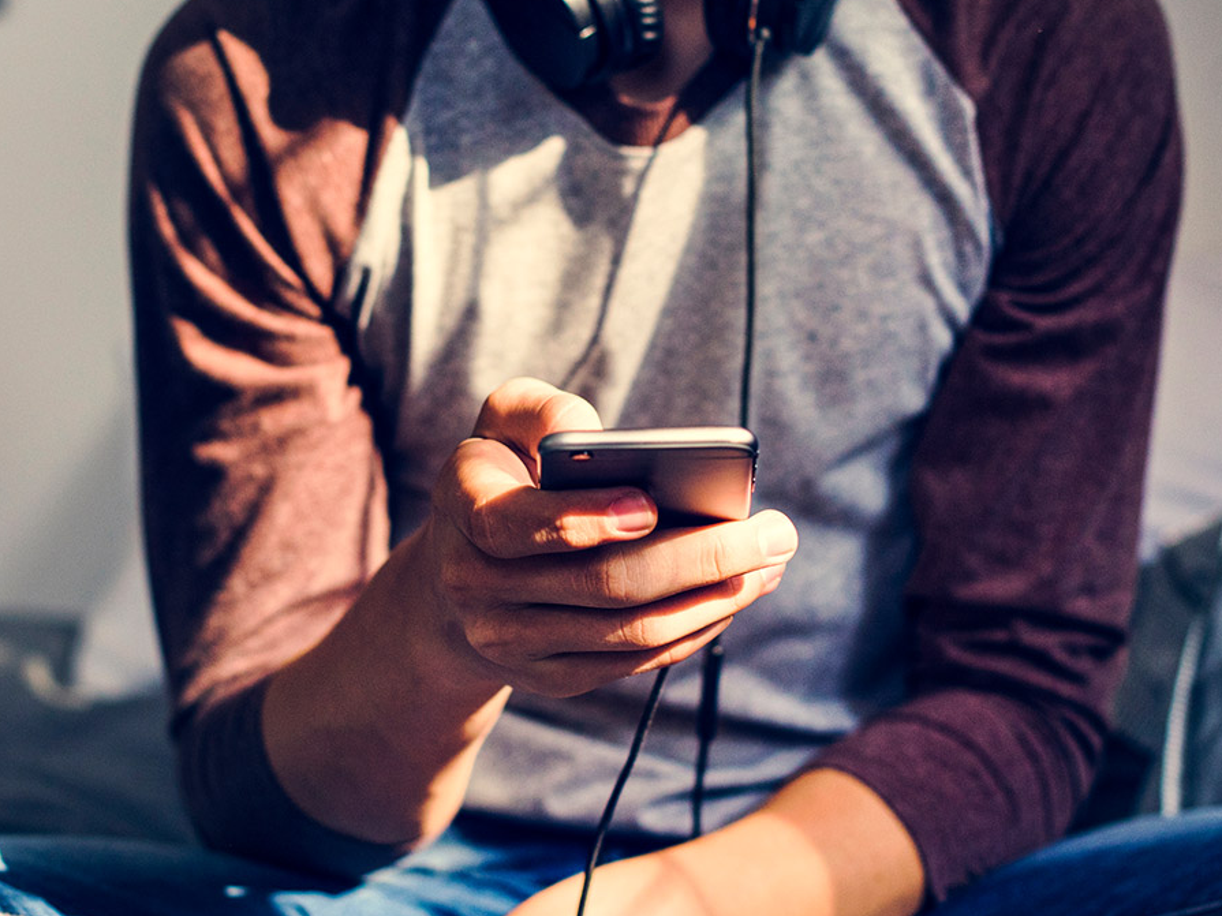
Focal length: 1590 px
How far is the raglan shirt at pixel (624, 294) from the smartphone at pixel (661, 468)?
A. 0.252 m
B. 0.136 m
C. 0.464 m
A
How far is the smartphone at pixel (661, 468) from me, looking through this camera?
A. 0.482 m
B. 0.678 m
A
